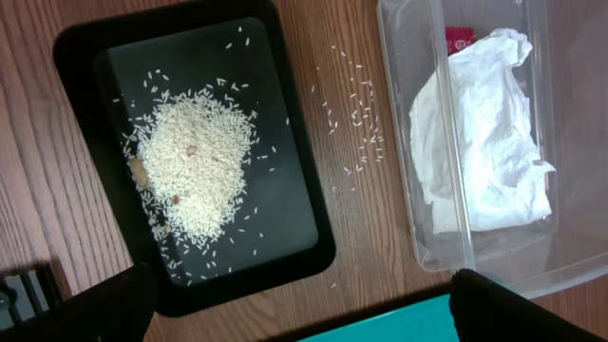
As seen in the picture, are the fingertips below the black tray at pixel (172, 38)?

yes

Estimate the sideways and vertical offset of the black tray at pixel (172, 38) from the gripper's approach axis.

0.126 m left, 0.058 m up

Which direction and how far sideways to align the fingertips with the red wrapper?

0.149 m right

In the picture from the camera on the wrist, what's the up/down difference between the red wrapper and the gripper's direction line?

0.059 m up

